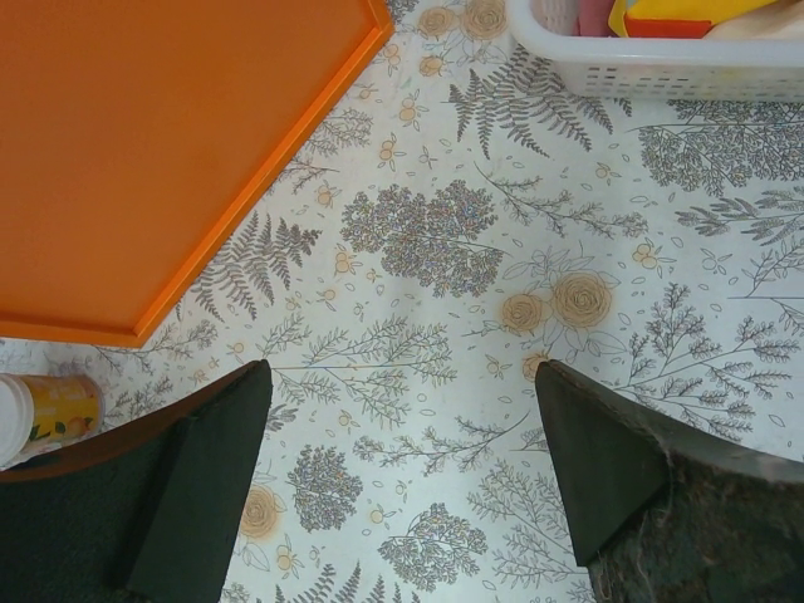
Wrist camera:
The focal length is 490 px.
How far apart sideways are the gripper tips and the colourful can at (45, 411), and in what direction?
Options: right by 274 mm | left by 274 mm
left by 274 mm
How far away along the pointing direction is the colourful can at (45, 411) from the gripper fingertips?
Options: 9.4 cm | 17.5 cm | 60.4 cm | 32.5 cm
9.4 cm
